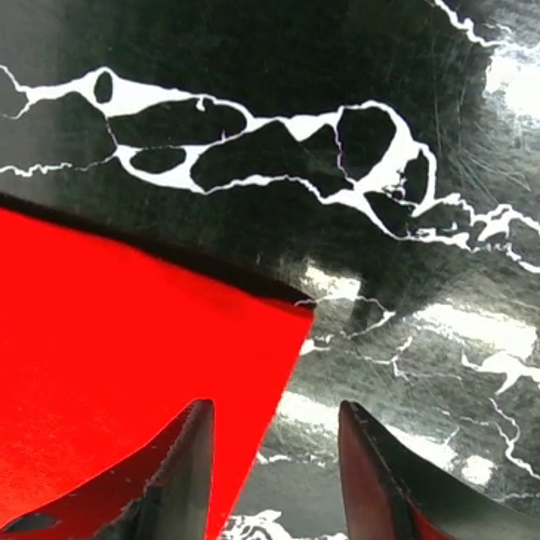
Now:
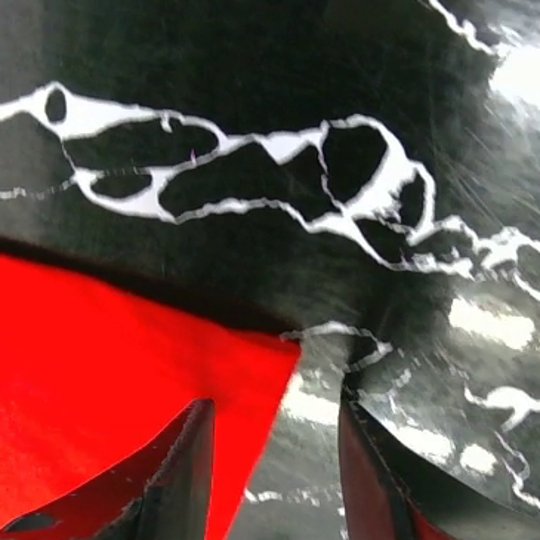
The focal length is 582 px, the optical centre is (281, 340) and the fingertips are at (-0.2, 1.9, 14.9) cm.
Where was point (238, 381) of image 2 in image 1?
[255, 345]
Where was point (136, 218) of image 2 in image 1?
[169, 189]
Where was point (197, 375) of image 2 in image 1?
[218, 340]
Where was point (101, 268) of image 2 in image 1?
[136, 236]
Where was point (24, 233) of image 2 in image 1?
[67, 202]
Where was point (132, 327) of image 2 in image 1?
[161, 292]
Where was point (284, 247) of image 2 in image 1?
[301, 219]
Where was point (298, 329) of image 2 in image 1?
[311, 297]
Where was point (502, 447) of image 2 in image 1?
[495, 412]
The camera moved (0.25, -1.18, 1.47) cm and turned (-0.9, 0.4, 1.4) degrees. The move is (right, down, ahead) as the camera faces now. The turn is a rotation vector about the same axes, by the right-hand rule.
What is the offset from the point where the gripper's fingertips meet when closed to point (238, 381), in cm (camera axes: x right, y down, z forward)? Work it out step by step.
Same point in image 1: (255, 345)
Lens distortion: small
Corrected for the turn = (255, 345) rotated by (0.9, -0.4, -1.4) degrees = (251, 337)
Shift in y = 337 - 381 = -44 px
Pixels from centre = 337 - 340 = -3 px
Depth = (focal length × move down - pixels from centre × move ahead) / shift = (582 × (-1.18) - (-3) × 1.47) / (-44) = (-686.76 - (-4.41)) / (-44) = -682.35 / (-44) = 15.5 cm
Right of the camera = (x - centre x) × depth / focal length = (238 - 281) × 15.5 / 582 = -1.1 cm
Down from the camera = (y - centre y) × depth / focal length = (381 - 340) × 15.5 / 582 = 1.1 cm
From the fingertips = (right, down, depth) - fingertips = (-1.1, 1.1, 15.5) - (-0.2, 1.9, 14.9) = (-0.9, -0.8, 0.6) cm
Between the fingers? maybe
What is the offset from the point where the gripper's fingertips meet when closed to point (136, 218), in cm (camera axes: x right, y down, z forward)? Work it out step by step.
Same point in image 1: (169, 189)
Lens distortion: small
Corrected for the turn = (169, 189) rotated by (0.9, -0.4, -1.4) degrees = (161, 182)
Shift in y = 182 - 218 = -36 px
Pixels from centre = 182 - 340 = -158 px
Depth = (focal length × move down - pixels from centre × move ahead) / shift = (582 × (-1.18) - (-158) × 1.47) / (-36) = (-686.76 - (-232.26)) / (-36) = -454.5 / (-36) = 12.6 cm
Right of the camera = (x - centre x) × depth / focal length = (136 - 281) × 12.6 / 582 = -3.1 cm
Down from the camera = (y - centre y) × depth / focal length = (218 - 340) × 12.6 / 582 = -2.6 cm
From the fingertips = (right, down, depth) - fingertips = (-3.1, -2.6, 12.6) - (-0.2, 1.9, 14.9) = (-2.9, -4.5, -2.3) cm
Between the fingers? no
